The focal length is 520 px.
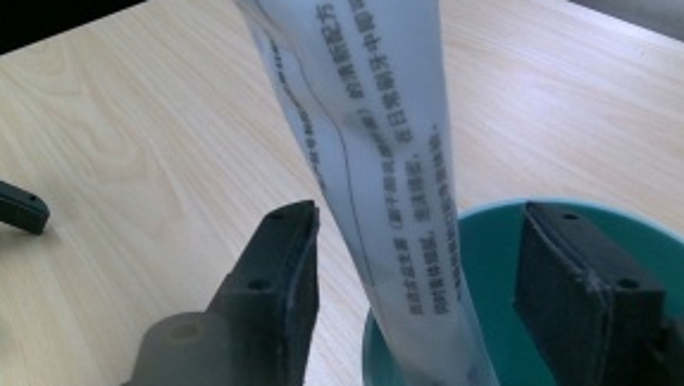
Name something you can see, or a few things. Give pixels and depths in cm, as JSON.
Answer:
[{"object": "tube", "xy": [370, 165], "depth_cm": 6.3}]

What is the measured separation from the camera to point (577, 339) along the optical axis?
0.075m

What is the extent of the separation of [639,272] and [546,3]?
40.3cm

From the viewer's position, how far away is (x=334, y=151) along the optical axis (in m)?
0.062

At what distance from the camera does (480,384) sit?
93 mm

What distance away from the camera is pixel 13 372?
0.773ft

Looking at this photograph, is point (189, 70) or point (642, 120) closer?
point (642, 120)

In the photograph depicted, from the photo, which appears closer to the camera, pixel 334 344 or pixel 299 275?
pixel 299 275

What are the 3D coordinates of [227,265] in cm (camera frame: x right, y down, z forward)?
(-5.7, 3.7, 26.2)

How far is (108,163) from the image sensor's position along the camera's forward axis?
33.5 centimetres

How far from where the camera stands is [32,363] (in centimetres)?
23.8

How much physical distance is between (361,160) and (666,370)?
0.048 m

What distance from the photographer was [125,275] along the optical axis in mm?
267

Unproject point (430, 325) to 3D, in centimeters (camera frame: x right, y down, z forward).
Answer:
(1.4, 2.1, 8.2)

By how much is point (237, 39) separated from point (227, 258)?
0.233 metres

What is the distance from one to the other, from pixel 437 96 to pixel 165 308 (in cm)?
22.0

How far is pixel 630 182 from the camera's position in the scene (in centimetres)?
26.8

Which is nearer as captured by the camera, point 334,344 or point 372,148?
point 372,148
